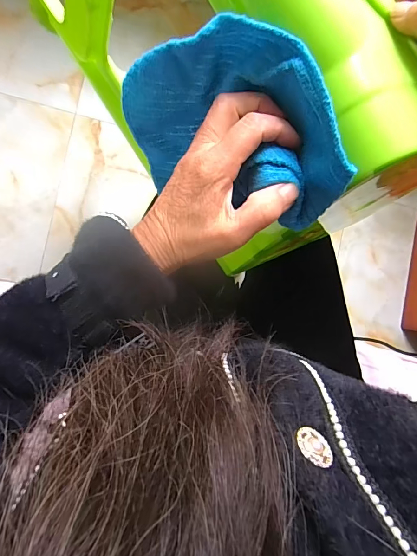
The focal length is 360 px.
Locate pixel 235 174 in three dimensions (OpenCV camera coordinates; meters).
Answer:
(0.017, -0.068, 0.237)

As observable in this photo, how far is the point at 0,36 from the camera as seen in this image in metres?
0.987

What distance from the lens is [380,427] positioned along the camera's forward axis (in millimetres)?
196

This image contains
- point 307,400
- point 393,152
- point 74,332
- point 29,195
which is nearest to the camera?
point 307,400

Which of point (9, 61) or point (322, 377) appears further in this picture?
point (9, 61)

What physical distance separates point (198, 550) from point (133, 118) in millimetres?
303

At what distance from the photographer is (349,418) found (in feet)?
0.660

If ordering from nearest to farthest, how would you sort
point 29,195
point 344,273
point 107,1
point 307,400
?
1. point 307,400
2. point 107,1
3. point 29,195
4. point 344,273

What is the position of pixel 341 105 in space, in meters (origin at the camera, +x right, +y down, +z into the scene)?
(0.083, -0.108, 0.227)

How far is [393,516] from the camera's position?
15.5cm

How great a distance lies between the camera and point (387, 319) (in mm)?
1123

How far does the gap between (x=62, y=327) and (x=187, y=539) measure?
0.158 metres

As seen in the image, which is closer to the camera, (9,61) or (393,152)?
(393,152)

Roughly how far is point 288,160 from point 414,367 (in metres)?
0.496

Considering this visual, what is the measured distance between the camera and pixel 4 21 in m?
1.002

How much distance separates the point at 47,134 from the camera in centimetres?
96.8

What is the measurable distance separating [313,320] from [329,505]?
385 millimetres

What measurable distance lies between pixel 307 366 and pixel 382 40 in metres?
0.224

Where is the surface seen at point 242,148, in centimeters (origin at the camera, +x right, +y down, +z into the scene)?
(2.1, -8.2, 23.1)

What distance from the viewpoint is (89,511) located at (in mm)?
133

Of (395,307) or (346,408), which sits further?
(395,307)

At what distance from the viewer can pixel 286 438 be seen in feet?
0.587

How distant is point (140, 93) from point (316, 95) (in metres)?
0.144
